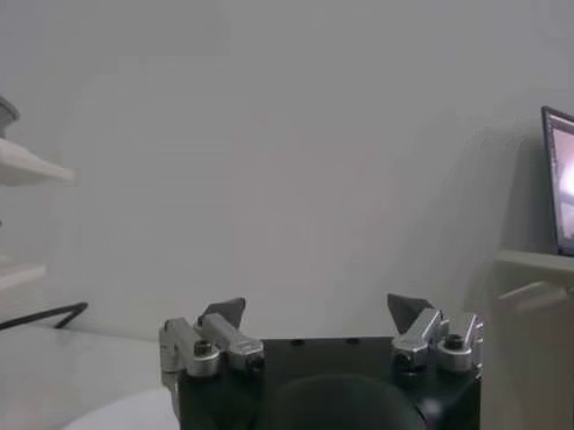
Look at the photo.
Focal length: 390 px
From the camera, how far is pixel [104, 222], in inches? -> That's 20.2in.
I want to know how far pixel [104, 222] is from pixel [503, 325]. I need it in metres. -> It's about 0.630m.
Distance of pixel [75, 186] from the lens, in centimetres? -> Roughly 50.8cm from the viewpoint.
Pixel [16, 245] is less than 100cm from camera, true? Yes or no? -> yes
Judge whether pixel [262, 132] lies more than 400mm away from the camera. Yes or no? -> yes
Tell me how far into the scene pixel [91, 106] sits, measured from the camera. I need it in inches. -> Roughly 20.2in.
